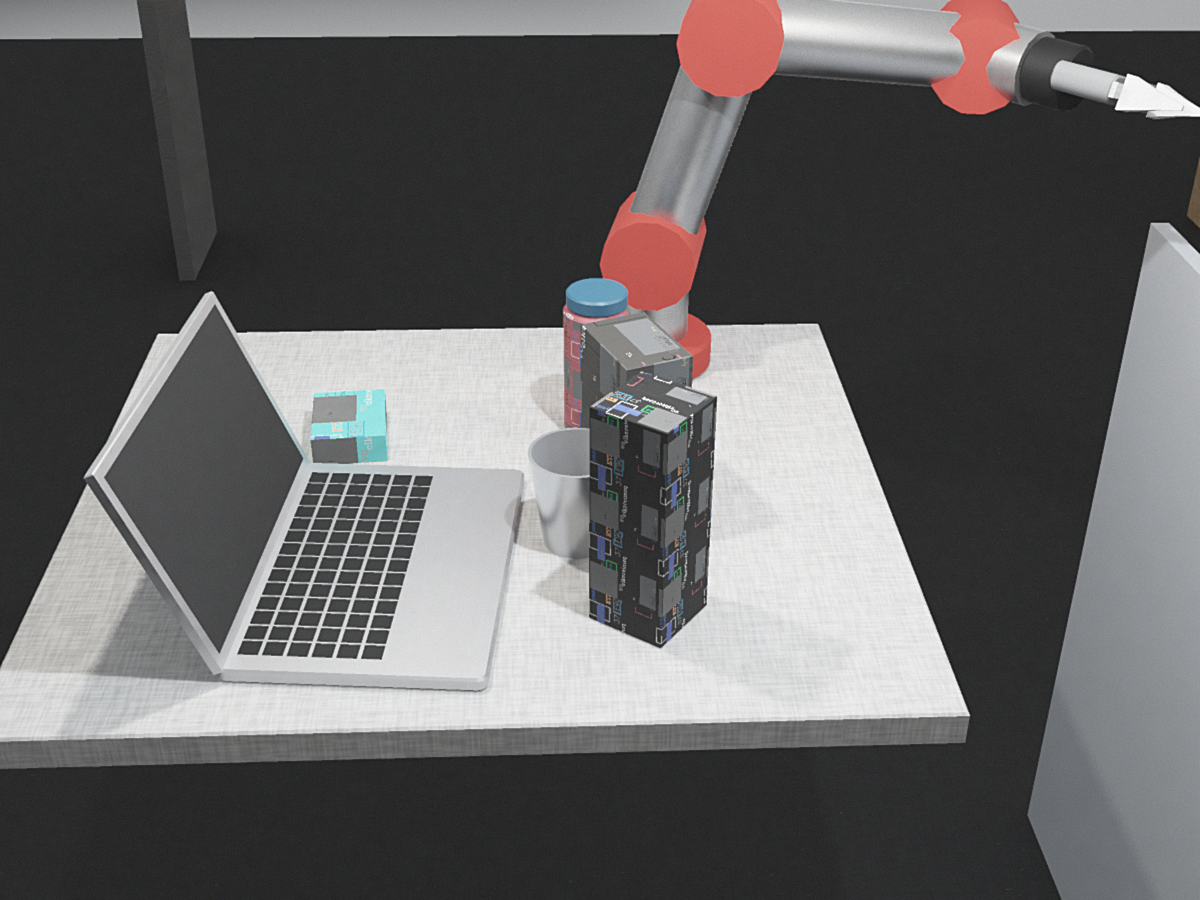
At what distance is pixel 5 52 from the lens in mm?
5262

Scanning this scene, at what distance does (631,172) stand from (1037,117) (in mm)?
1392

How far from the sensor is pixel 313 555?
124.3 centimetres

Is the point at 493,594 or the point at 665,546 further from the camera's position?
the point at 493,594

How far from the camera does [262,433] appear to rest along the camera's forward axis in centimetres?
129.6

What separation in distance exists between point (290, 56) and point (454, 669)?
451.2 centimetres

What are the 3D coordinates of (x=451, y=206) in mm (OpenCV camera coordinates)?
(-403, -661, 4025)

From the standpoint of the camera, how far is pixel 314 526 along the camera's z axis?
4.195 feet

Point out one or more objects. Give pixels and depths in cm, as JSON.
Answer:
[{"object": "box", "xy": [650, 506], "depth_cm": 109.8}, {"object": "laptop", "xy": [301, 534], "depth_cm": 126.8}]

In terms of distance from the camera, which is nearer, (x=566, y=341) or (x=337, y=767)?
(x=566, y=341)

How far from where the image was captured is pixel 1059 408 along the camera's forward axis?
10.095 ft

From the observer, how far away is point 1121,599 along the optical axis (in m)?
1.724

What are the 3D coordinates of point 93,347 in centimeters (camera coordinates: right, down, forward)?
(-112.4, -22.8, 329.4)

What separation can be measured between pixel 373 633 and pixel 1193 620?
878mm

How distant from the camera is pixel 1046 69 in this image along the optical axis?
4.642 ft

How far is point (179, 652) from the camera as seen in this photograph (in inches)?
45.31

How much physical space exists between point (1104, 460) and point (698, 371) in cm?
55.9

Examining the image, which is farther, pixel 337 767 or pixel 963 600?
pixel 963 600
